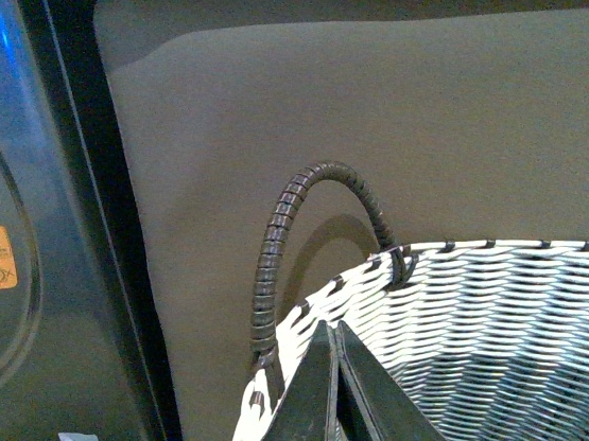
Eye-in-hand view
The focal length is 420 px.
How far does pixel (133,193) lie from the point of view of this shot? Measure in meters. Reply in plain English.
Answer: In this image, the depth of pixel (133,193) is roughly 0.345 meters.
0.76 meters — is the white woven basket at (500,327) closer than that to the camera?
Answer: yes
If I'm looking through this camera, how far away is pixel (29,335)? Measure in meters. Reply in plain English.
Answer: The range from the camera to pixel (29,335) is 0.371 meters.
